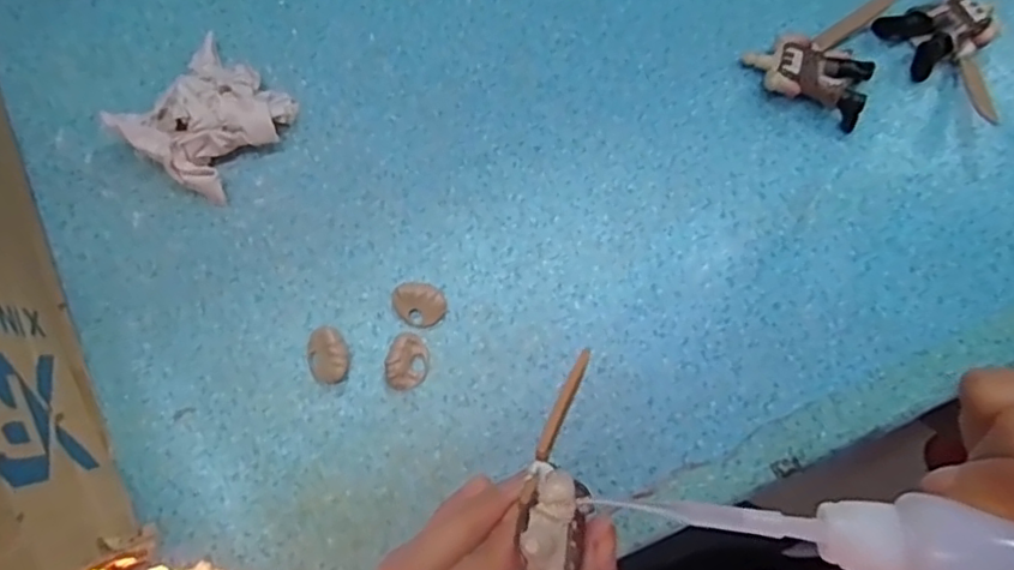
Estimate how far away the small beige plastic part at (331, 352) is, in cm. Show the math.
Edges: (328, 326), (328, 385)
True size ≈ 2.7 cm
Apparent size = 385 − 326 = 59 px
Focal length ≈ 680 px
Distance = focal length × true size / apparent size = 680 × 2.7 / 59 = 31.1 cm
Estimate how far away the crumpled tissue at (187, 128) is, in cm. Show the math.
Edges: (105, 111), (218, 202)
True size ≈ 6.8 cm
Apparent size = √((218 − 105)² + (202 − 111)²) = 145 px
Distance = focal length × true size / apparent size = 680 × 6.8 / 145 = 31.9 cm
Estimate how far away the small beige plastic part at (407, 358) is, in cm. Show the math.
Edges: (406, 332), (406, 390)
True size ≈ 2.6 cm
Apparent size = 390 − 332 = 58 px
Distance = focal length × true size / apparent size = 680 × 2.6 / 58 = 30.5 cm
